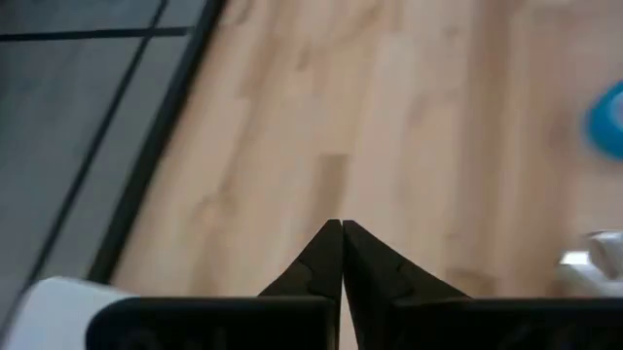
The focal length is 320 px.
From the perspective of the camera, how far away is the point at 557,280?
0.729ft

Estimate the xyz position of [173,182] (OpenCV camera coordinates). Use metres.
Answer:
(-0.158, 0.005, 0.355)

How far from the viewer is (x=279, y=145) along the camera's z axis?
33.1 centimetres

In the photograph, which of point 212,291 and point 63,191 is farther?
point 63,191

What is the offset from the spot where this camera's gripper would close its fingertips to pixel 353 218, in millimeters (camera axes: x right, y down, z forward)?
(26, 17, 171)

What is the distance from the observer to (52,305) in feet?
0.818

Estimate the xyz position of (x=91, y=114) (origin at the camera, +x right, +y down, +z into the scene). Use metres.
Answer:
(-1.311, -0.378, 1.847)

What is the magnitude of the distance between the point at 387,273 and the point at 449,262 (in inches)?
8.09

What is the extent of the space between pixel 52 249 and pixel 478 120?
6.530ft

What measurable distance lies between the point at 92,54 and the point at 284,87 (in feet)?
7.644

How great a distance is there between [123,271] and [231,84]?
24.3 cm

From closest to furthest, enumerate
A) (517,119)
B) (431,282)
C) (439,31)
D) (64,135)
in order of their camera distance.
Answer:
(431,282) → (517,119) → (439,31) → (64,135)

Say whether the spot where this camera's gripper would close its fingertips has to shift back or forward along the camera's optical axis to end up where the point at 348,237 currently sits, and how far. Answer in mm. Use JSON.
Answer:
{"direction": "back", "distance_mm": 20}

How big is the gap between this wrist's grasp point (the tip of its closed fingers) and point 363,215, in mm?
174

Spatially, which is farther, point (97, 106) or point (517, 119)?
point (97, 106)

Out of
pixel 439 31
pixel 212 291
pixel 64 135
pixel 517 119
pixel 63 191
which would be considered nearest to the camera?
pixel 517 119

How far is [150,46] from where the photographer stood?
1903mm

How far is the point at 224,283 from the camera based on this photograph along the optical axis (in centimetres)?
29.5

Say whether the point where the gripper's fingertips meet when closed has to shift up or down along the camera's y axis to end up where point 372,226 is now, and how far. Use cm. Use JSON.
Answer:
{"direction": "down", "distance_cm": 2.3}

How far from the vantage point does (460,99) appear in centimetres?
29.1

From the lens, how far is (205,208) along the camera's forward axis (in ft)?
1.084

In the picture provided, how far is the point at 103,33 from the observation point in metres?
2.115

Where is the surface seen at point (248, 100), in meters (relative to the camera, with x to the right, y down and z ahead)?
(-0.075, -0.090, 0.366)

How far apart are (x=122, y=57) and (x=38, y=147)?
736 millimetres

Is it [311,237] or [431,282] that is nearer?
[431,282]

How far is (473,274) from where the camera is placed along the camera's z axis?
23.8 cm
